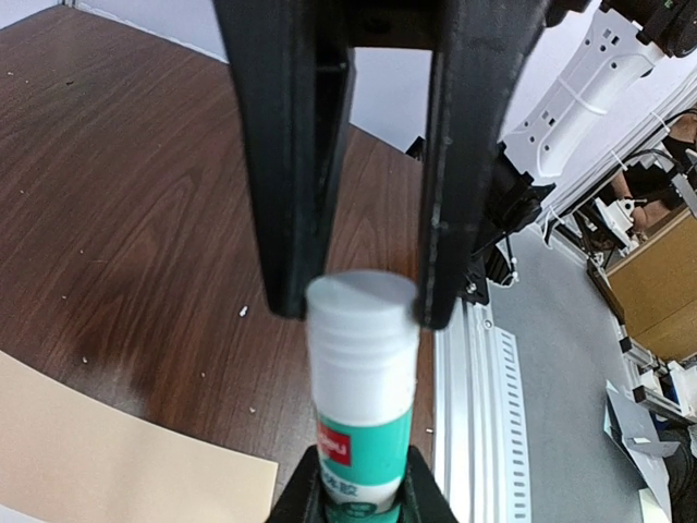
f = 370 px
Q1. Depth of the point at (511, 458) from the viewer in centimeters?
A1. The point at (511, 458) sits about 31.3 cm away.

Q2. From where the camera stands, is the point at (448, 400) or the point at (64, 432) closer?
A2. The point at (64, 432).

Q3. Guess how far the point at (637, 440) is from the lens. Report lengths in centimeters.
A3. It's 41.8 cm away.

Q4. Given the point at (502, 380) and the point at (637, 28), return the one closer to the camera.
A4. The point at (637, 28), it seems.

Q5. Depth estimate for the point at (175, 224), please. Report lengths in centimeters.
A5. 27.9 cm from the camera.

